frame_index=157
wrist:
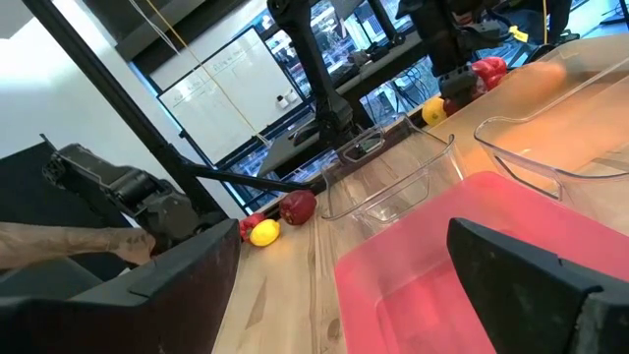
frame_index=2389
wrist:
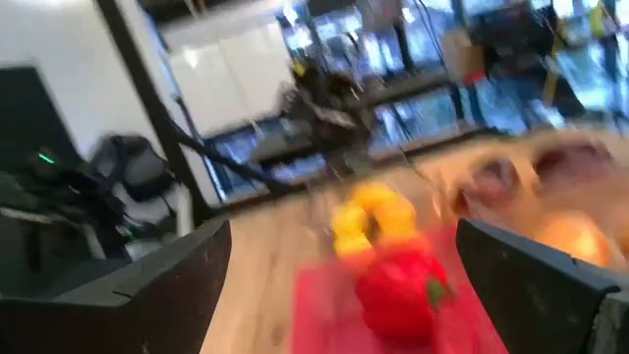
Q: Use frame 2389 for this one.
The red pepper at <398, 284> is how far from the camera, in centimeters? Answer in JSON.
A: {"value_cm": 27.5}
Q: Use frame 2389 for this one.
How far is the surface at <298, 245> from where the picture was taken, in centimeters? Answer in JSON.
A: {"value_cm": 54.9}
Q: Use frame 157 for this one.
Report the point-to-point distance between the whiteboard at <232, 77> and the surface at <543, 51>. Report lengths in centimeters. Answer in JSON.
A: {"value_cm": 297.1}
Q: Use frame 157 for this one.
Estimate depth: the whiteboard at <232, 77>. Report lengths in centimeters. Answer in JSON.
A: {"value_cm": 316.5}
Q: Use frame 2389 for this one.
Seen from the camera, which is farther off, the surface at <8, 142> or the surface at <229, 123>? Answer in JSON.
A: {"value": "surface at <229, 123>"}
